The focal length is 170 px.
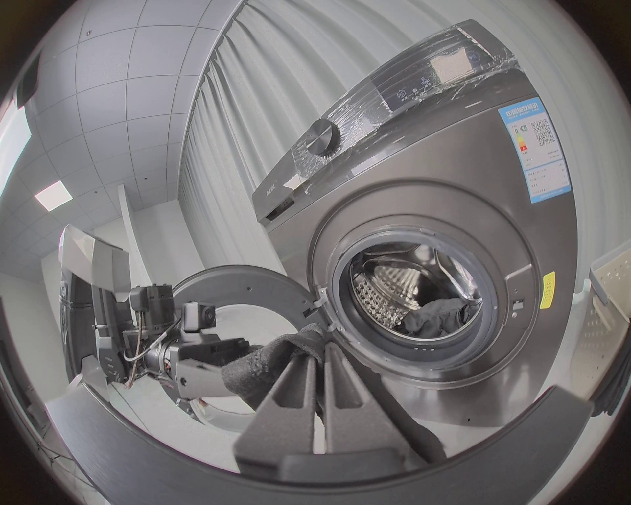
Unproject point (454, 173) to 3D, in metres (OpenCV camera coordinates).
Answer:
(0.162, -0.092, 0.155)

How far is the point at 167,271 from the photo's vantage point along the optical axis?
2.933m

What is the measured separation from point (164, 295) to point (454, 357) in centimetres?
49.0

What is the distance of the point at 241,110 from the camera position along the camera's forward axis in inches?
42.05

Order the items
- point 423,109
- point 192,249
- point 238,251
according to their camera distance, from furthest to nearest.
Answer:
point 192,249, point 238,251, point 423,109

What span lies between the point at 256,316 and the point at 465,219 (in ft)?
1.336

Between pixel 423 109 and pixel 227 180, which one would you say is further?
pixel 227 180

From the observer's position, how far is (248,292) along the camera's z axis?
0.344m

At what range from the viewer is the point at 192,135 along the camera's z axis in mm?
1861

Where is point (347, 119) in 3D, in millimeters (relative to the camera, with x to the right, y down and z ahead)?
(46, -190, 206)

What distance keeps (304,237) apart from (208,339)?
0.269m

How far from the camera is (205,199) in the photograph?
2150mm

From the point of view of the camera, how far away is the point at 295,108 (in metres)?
0.805

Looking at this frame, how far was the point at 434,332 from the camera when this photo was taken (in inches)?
14.84

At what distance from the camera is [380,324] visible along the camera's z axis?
0.424m

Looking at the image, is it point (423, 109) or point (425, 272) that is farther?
point (425, 272)

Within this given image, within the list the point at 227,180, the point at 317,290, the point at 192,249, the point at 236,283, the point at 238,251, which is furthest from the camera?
the point at 192,249

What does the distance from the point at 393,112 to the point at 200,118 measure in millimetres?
2607

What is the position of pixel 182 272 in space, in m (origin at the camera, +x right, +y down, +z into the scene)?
(-2.918, 0.438, 3.146)

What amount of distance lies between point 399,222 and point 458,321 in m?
0.332

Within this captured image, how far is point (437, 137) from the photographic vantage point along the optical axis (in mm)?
149

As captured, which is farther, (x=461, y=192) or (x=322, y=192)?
(x=322, y=192)

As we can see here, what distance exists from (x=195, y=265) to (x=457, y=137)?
435.3 centimetres
